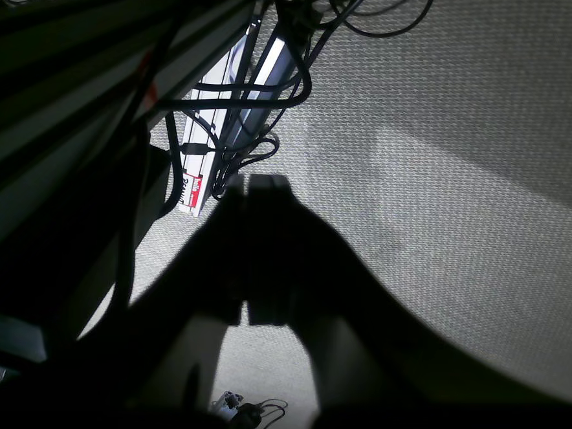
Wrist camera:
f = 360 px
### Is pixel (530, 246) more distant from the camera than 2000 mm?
no

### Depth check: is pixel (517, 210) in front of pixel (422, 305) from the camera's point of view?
yes

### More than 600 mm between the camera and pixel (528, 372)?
yes

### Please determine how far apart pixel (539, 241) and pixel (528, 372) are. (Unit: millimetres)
approx. 434 mm

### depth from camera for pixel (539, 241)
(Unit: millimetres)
approx. 696 mm

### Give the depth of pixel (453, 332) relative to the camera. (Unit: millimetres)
approx. 873 mm

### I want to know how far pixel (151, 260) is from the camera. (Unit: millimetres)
approx. 805 mm

